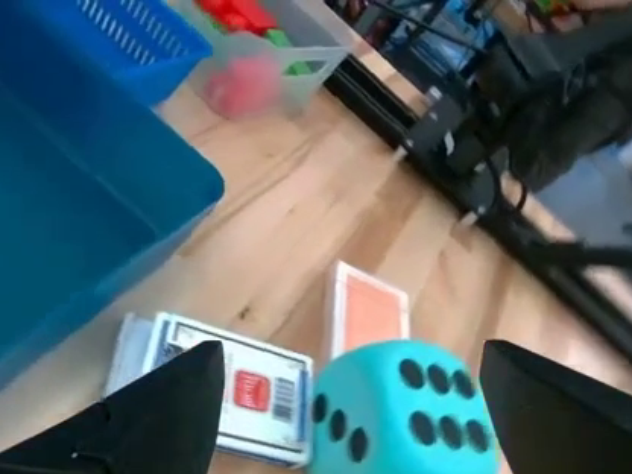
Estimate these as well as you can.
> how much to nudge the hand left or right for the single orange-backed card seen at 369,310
right 28 millimetres
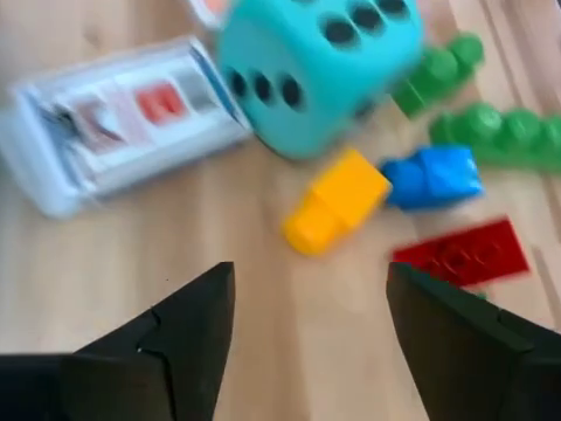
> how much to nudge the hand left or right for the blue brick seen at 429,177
right 74 millimetres
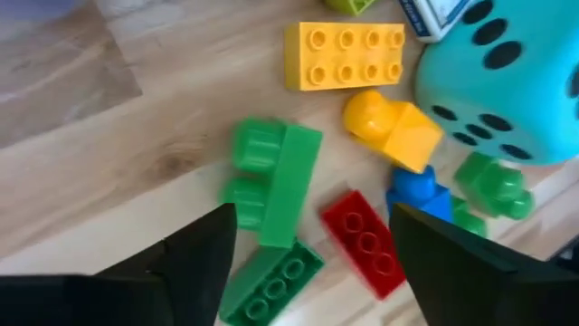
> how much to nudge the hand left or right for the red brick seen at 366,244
right 39 millimetres
